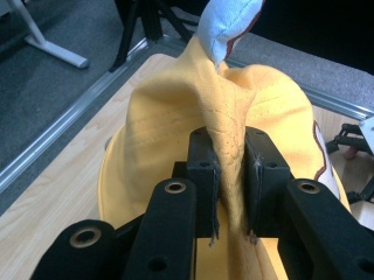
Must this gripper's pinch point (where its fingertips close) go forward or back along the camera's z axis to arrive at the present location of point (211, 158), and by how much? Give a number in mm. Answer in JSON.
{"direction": "back", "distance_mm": 27}

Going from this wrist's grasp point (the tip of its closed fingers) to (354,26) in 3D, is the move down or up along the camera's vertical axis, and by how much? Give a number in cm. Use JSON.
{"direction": "up", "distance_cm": 49.5}

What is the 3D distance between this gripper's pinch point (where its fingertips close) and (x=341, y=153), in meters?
0.401

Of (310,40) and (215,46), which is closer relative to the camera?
(215,46)

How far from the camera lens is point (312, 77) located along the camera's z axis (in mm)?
1328

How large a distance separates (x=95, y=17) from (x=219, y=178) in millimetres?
2035

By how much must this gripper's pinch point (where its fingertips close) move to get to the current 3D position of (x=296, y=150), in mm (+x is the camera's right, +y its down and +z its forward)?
(43, 4, 24)

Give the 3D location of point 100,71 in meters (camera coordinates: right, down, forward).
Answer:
(-0.497, -0.394, 1.490)

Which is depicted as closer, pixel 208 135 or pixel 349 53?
pixel 208 135

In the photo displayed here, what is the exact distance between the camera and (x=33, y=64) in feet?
5.117

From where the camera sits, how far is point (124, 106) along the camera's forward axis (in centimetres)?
51.7

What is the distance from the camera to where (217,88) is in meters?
0.088

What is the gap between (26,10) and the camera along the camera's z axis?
56.80 inches

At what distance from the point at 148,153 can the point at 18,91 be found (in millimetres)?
1607

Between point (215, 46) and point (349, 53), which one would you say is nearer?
point (215, 46)

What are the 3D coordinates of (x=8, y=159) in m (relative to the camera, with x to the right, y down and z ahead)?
(-0.815, 0.088, 1.211)

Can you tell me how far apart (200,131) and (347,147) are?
1.388 ft

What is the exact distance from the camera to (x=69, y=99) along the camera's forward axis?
4.544 ft

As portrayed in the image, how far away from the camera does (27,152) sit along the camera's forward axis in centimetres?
119.2

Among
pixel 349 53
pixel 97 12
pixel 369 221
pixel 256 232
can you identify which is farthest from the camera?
pixel 97 12

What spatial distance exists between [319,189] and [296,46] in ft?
4.644

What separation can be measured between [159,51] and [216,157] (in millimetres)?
1556

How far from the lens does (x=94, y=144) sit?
1.553 ft

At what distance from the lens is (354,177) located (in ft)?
1.298

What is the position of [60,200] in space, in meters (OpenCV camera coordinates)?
(-0.203, 0.097, 0.420)

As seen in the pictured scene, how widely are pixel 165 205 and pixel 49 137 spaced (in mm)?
1352

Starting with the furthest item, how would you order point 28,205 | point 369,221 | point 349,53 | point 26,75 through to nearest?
1. point 26,75
2. point 349,53
3. point 28,205
4. point 369,221
